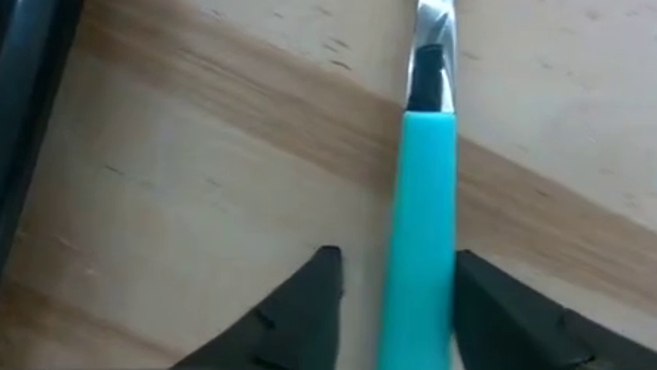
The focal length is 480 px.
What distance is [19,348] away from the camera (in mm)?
118

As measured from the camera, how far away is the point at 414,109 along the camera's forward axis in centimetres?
9.3

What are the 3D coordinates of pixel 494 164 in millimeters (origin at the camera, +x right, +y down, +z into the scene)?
(35, -4, 98)

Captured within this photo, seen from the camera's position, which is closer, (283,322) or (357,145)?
(283,322)

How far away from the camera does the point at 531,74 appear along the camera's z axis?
94 millimetres

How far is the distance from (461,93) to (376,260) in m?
0.040

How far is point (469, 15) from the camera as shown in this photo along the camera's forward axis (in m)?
0.092

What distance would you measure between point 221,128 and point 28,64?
3.4 cm

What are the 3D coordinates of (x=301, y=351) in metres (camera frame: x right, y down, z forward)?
(-0.003, 0.022, 0.063)

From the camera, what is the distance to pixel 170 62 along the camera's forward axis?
0.099m

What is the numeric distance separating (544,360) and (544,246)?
0.043 meters

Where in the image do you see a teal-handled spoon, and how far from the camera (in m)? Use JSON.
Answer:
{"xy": [423, 270], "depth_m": 0.094}

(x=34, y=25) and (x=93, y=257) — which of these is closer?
(x=34, y=25)

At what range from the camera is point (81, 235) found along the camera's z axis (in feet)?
0.360

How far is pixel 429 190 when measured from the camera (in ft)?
0.303

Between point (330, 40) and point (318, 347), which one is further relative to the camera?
point (330, 40)

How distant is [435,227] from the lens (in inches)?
3.67

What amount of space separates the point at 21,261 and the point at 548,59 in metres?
0.122
